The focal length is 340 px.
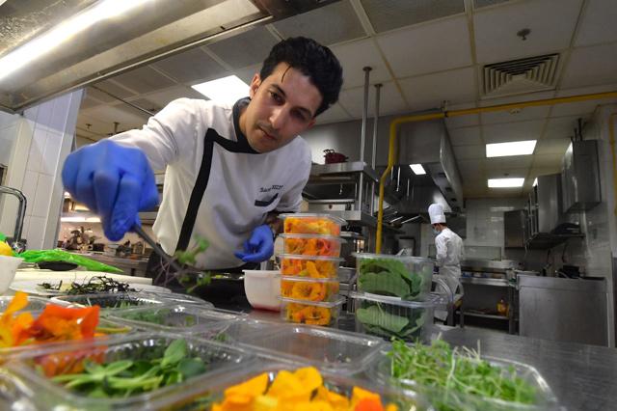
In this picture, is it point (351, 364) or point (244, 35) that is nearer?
point (351, 364)

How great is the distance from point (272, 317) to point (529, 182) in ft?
23.7

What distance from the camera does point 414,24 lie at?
2615 mm

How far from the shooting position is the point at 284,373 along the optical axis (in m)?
0.49

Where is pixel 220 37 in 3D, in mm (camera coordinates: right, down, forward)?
(-290, -552, 1128)

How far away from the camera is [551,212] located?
467 centimetres

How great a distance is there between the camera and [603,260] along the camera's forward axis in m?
3.56

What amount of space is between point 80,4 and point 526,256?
867cm

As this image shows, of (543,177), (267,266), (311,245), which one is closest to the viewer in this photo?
(311,245)

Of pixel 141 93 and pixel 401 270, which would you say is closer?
pixel 401 270

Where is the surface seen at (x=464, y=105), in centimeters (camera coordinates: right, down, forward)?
(174, -112, 384)

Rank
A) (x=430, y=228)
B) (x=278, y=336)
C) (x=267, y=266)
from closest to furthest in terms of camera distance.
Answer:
1. (x=278, y=336)
2. (x=267, y=266)
3. (x=430, y=228)

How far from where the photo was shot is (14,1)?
105 centimetres

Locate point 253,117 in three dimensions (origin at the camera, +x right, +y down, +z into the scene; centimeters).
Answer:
(-22, -34, 133)

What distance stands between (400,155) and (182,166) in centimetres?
300

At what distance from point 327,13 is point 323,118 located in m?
1.77

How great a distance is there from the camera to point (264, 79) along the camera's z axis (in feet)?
4.44

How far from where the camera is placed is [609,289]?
3449 mm

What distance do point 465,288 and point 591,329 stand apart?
2191 millimetres

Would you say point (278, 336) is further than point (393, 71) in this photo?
No

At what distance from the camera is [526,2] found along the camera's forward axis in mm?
2346

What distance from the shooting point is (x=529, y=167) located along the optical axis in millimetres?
5797

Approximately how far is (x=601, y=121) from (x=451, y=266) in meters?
2.43
